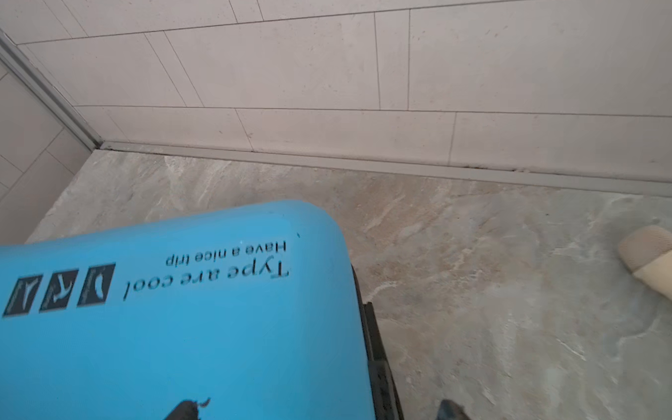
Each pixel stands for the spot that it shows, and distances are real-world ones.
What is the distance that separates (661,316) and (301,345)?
0.374 meters

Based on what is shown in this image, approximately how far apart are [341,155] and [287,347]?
40.6cm

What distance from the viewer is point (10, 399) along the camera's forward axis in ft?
0.595

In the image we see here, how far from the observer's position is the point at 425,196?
469 millimetres

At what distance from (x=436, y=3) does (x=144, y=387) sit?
0.393 m

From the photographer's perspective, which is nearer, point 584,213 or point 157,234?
point 157,234

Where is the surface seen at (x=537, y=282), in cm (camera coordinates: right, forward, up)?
(21.9, 38.4, -7.7)

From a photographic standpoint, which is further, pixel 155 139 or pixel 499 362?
pixel 155 139

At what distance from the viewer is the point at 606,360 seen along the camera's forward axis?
335mm

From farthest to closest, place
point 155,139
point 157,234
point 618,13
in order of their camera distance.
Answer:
1. point 155,139
2. point 618,13
3. point 157,234

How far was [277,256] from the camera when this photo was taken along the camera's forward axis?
21.1cm

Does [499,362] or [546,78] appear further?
[546,78]

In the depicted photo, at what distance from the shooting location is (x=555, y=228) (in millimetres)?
414

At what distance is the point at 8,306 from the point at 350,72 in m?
0.403

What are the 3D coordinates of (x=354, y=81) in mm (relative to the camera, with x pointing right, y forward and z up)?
(20, 448, 155)

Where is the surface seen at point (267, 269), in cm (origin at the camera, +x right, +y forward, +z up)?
(-4.5, 20.7, -3.6)

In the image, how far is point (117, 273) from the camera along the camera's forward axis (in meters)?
0.214

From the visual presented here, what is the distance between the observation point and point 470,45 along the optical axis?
1.231 ft

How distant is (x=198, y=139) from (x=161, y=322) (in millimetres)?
495

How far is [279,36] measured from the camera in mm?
424

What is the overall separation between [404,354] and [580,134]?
0.316 metres

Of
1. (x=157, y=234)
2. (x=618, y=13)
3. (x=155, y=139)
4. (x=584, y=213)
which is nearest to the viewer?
(x=157, y=234)

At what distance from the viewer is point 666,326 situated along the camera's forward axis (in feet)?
1.128
